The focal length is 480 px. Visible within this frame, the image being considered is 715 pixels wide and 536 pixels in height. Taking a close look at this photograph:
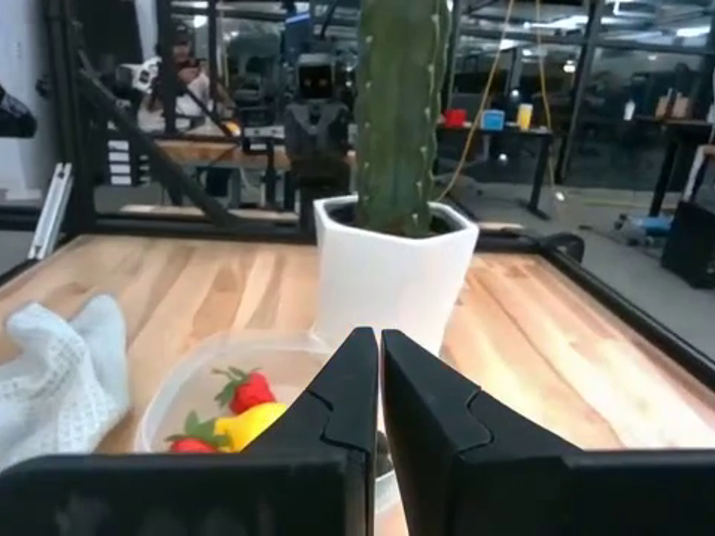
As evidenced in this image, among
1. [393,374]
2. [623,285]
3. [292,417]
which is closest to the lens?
[292,417]

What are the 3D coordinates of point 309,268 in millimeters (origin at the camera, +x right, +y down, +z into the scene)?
(-67, 1, 671)

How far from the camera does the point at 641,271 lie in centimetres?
337.0

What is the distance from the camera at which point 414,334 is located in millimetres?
426

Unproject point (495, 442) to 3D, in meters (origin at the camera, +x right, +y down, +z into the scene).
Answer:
(0.017, 0.022, 0.061)

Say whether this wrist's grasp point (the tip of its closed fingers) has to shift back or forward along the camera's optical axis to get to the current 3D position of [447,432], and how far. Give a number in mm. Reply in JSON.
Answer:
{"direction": "back", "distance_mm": 43}

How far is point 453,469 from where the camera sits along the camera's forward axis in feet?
0.210

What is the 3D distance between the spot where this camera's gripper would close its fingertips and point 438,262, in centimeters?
29.6

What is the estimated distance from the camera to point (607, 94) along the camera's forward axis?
15.390 ft

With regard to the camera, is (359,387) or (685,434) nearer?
(359,387)

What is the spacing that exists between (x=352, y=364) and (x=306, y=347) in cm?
32.3

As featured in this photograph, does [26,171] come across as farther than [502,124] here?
No

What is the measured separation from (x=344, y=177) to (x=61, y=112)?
41.5cm

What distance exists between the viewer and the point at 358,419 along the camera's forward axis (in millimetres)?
66

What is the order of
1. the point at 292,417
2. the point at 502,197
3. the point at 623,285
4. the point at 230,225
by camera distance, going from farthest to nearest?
the point at 502,197, the point at 623,285, the point at 230,225, the point at 292,417

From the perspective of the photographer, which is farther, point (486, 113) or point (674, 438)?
point (486, 113)

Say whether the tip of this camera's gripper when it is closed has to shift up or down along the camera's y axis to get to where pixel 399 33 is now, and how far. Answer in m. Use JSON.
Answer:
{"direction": "up", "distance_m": 0.189}

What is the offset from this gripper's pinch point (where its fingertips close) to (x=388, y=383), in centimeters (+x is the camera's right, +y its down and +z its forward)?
(-0.1, 0.4, -1.5)

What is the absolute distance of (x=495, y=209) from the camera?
185.23 inches

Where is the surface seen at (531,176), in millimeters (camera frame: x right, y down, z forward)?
(1799, -952, 5081)

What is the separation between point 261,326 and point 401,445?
43.1cm

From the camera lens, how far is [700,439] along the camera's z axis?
392 millimetres

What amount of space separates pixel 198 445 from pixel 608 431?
31.5 centimetres

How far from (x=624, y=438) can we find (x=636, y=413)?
4.3cm

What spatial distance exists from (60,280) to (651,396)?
64.4cm

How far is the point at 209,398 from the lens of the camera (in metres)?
0.348

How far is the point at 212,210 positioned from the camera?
75.2 centimetres
